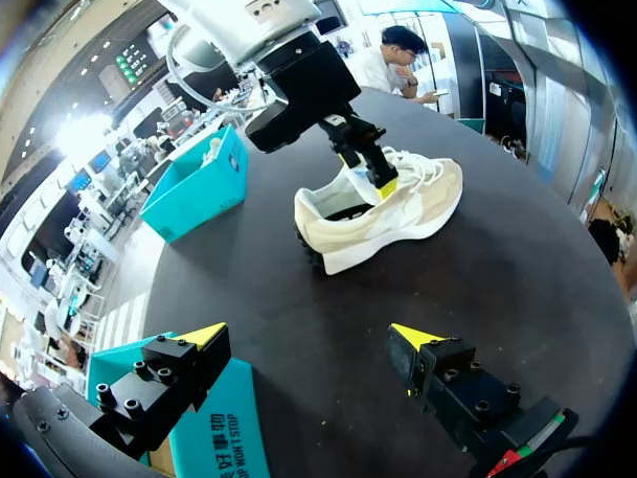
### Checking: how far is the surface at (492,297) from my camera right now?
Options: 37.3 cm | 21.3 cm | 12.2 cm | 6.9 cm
21.3 cm

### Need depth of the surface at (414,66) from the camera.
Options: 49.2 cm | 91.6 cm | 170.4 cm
170.4 cm

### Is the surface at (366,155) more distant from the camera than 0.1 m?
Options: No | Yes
Yes

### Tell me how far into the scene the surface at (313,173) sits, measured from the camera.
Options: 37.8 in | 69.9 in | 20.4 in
20.4 in

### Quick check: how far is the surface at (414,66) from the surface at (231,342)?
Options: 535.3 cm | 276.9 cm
276.9 cm

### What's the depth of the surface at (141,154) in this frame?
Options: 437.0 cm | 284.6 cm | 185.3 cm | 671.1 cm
437.0 cm

